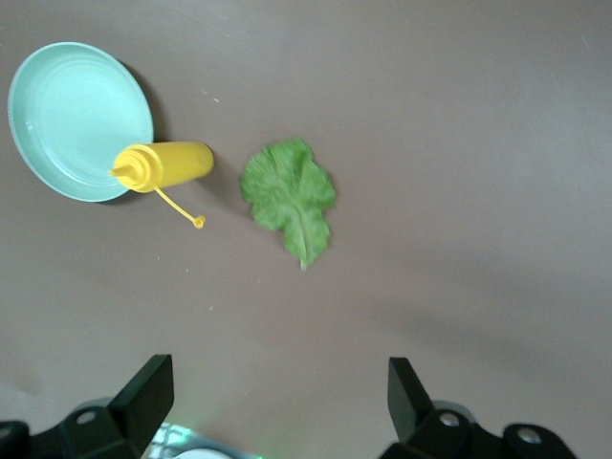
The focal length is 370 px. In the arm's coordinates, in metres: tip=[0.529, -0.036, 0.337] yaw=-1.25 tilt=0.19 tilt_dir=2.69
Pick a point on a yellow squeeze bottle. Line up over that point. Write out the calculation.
Yellow squeeze bottle: at (145, 167)
Spot straight below the gripper: (330, 213)
Error right in the picture ≈ -0.167 m
Error up in the picture ≈ 0.072 m
Picture right, in the arm's axes = (cos(yaw), sin(yaw)) = (cos(-1.25), sin(-1.25)) = (0.315, -0.949)
Picture up, in the arm's axes = (-sin(yaw), cos(yaw)) = (0.949, 0.315)
Move = error right × picture right + error up × picture up = -0.167 × (0.315, -0.949) + 0.072 × (0.949, 0.315) = (0.016, 0.181) m
Goal = tip + move = (0.529, -0.036) + (0.016, 0.181) = (0.545, 0.145) m
Length of the move = √(0.016² + 0.181²) = 0.182 m
Lined up to begin with (within 0.02 m)? 0.182 ≥ 0.02, so no
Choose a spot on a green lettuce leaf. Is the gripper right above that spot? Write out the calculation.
Green lettuce leaf: at (288, 190)
Spot straight below the gripper: (330, 213)
Error right in the picture ≈ -0.054 m
Error up in the picture ≈ 0.032 m
Picture right, in the arm's axes = (cos(yaw), sin(yaw)) = (cos(-1.25), sin(-1.25)) = (0.315, -0.949)
Picture up, in the arm's axes = (-sin(yaw), cos(yaw)) = (0.949, 0.315)
Move = error right × picture right + error up × picture up = -0.054 × (0.315, -0.949) + 0.032 × (0.949, 0.315) = (0.013, 0.061) m
Goal = tip + move = (0.529, -0.036) + (0.013, 0.061) = (0.542, 0.025) m
Length of the move = √(0.013² + 0.061²) = 0.062 m
Lined up (within 0.02 m)? 0.062 ≥ 0.02, so no
